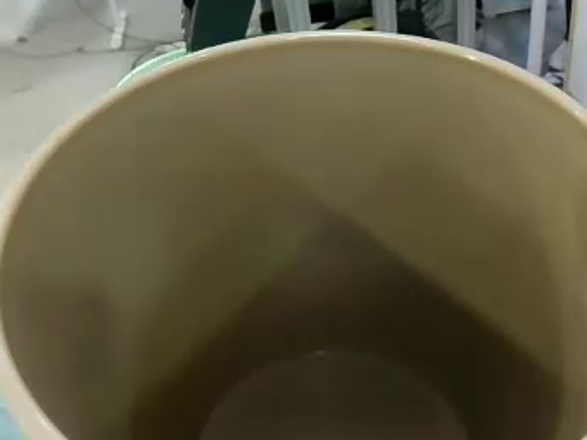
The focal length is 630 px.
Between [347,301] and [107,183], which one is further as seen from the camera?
[347,301]

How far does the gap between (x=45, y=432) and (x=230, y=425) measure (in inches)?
3.71

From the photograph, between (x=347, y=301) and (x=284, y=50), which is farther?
(x=347, y=301)

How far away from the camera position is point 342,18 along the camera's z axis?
7.301 feet

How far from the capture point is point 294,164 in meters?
0.128

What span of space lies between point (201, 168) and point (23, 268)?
4.4 cm

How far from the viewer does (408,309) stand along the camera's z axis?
0.143m

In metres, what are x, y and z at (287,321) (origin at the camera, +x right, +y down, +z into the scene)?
(-0.001, 0.025, 0.150)

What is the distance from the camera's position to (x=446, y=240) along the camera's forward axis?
12.8cm

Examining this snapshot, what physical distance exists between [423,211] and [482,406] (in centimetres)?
4.8

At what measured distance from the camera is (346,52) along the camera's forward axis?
115 millimetres

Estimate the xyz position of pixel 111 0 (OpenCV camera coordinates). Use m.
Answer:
(-1.036, -1.253, 3.330)

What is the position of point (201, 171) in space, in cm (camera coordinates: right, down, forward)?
(-1.8, -0.9, 12.2)

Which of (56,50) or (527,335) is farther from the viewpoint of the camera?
(56,50)

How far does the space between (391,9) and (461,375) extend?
6.253 ft

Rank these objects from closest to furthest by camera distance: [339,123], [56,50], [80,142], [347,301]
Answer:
[80,142] < [339,123] < [347,301] < [56,50]

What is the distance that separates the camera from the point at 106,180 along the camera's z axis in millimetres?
107

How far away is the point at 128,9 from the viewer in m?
3.471

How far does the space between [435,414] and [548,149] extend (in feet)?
0.253

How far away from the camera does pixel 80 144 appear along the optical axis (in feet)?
0.330

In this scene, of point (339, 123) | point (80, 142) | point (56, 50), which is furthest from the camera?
point (56, 50)

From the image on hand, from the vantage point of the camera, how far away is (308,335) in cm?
15.3

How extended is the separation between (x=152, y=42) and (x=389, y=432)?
3.144 meters
